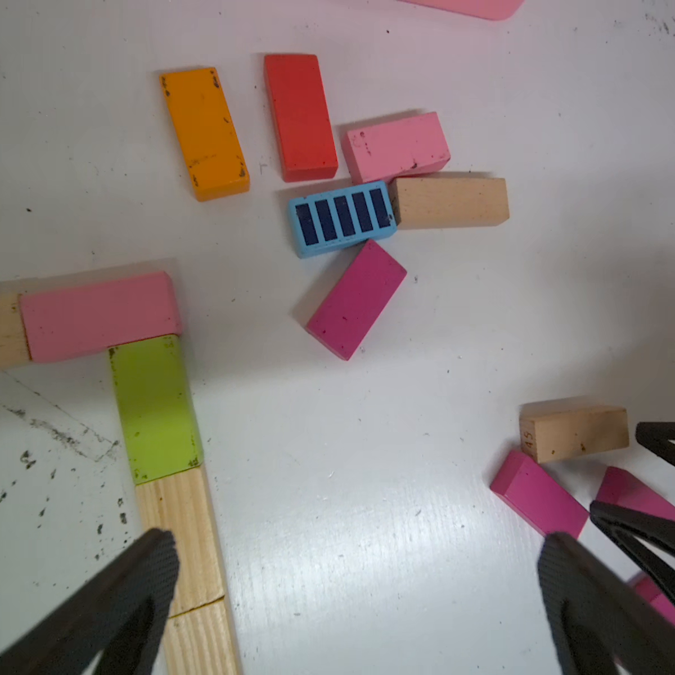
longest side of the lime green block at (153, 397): 59 millimeters
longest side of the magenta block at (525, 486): 62 millimeters
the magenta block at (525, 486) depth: 224 millimeters
